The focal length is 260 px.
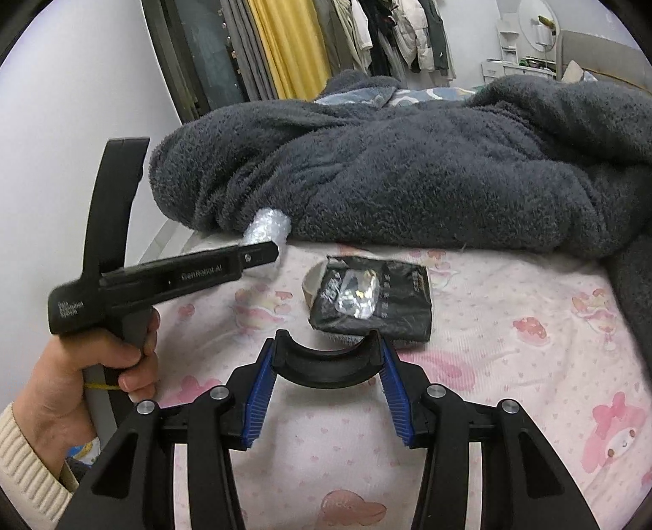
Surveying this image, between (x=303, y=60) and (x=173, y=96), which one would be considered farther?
(x=173, y=96)

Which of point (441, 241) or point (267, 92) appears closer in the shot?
point (441, 241)

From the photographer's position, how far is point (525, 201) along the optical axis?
0.153m

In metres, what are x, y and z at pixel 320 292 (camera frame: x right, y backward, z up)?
(-0.003, -0.157, -0.017)

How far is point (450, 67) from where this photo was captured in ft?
4.224

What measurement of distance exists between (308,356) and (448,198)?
0.155 meters

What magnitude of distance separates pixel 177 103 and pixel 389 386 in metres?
2.558

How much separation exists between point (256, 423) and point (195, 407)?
2.0 cm

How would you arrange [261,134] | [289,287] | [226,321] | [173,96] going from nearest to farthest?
[226,321], [289,287], [261,134], [173,96]

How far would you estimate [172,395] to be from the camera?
145 millimetres

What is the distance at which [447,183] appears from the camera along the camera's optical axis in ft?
0.581

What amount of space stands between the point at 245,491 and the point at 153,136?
2081mm

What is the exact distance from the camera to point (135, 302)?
9.8cm

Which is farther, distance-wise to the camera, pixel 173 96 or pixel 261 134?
pixel 173 96

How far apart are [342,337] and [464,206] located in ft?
0.445

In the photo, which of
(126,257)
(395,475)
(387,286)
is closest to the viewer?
(395,475)

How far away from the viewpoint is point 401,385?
0.076 m

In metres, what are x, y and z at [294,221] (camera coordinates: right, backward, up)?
(-0.030, -0.246, 0.042)

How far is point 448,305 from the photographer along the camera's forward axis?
0.166m

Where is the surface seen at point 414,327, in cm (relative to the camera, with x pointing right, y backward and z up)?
(5.1, -14.1, -3.6)

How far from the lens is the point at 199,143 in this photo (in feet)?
0.786

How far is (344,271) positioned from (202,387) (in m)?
0.123

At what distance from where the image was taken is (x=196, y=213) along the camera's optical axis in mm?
274
